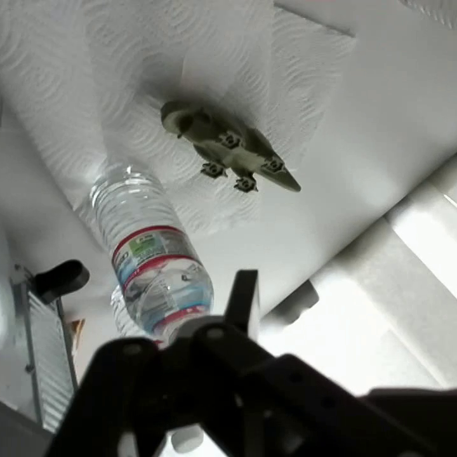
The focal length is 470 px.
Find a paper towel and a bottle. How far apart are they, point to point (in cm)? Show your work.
Paper towel: pixel (90, 59), depth ≈ 33.8 cm
Bottle: pixel (160, 273), depth ≈ 34.1 cm
Offset across the image ≈ 16.4 cm
Depth offset = 34.1 − 33.8 = 0.3 cm
Distance = √(offset across the image² + depth offset²) = √(16.4² + 0.3²) = 16.4 cm
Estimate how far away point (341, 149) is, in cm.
53.7
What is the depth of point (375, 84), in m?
0.495
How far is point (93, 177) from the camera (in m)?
0.409
